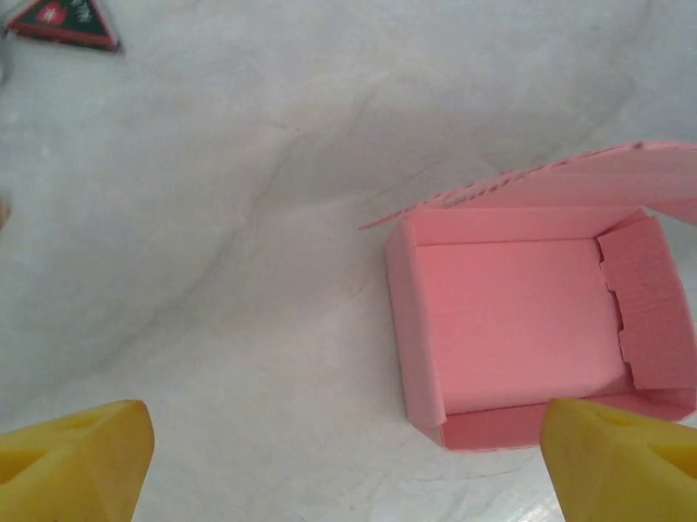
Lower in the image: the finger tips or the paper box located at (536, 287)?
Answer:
In the image, the finger tips appear lower than the paper box located at (536, 287).
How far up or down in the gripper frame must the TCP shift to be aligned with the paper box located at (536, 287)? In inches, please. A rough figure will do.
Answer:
Move 2in down.
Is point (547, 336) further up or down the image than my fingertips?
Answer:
In the image, point (547, 336) appears further up.
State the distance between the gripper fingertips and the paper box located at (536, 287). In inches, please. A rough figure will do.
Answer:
About 8in from the paper box.
